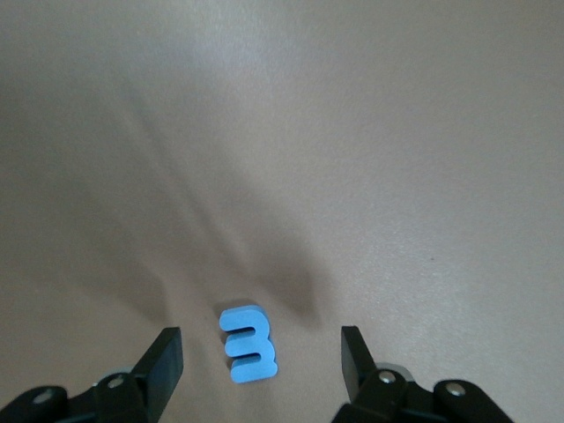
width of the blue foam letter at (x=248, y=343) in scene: 24 mm
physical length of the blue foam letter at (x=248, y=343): 38 mm
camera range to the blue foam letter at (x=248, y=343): 171 mm
